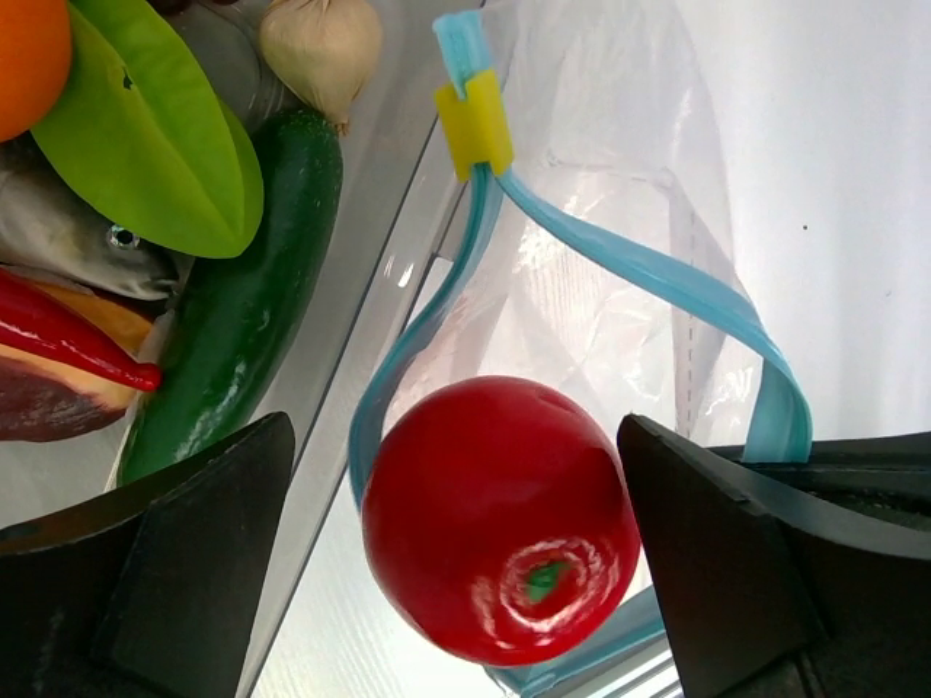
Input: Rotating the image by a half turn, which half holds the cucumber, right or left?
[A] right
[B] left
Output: A
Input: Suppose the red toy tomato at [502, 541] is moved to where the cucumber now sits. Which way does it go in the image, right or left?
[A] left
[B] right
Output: A
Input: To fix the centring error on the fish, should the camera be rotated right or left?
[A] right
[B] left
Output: B
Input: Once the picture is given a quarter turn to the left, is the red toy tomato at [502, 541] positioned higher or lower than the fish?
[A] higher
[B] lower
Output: A
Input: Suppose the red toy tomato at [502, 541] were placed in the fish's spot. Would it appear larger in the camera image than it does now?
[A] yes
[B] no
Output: B
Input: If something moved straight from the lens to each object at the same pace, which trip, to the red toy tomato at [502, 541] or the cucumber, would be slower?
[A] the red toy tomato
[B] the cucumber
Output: B
